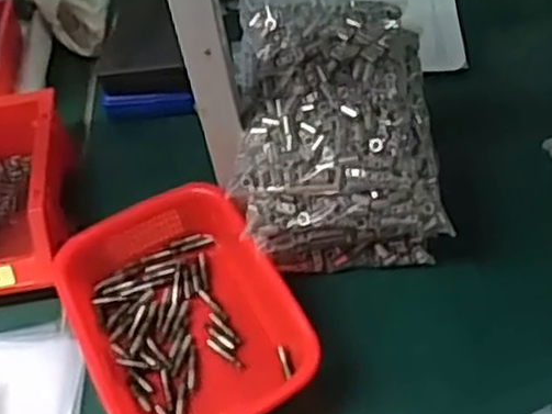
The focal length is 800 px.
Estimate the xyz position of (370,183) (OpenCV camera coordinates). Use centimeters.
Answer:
(7.4, -1.9, 61.7)

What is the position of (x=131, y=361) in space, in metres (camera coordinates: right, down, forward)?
(-0.114, 0.122, 0.666)

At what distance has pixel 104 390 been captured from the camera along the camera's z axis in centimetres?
61.1

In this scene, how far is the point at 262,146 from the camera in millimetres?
636

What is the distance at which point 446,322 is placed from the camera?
0.704m

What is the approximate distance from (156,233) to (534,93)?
405mm

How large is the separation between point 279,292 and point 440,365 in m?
0.161

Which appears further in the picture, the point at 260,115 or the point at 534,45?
the point at 534,45

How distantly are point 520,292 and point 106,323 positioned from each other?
363mm

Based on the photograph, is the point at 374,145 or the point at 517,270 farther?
the point at 517,270

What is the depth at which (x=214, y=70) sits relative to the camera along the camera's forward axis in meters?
0.594

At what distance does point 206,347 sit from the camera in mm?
670

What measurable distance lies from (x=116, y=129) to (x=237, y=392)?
0.335 m

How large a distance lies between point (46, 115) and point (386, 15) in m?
0.324

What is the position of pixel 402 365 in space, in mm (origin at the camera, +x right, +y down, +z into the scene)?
(109, 133, 691)

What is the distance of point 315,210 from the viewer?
0.633m

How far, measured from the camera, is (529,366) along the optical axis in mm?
709

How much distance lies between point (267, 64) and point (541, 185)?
28.8 cm

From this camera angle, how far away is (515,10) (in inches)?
35.76

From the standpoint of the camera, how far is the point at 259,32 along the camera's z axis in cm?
69.7

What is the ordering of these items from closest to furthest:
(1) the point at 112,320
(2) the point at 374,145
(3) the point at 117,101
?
1. (2) the point at 374,145
2. (1) the point at 112,320
3. (3) the point at 117,101

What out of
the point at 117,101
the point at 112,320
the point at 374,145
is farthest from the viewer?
the point at 117,101

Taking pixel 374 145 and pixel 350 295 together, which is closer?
pixel 374 145
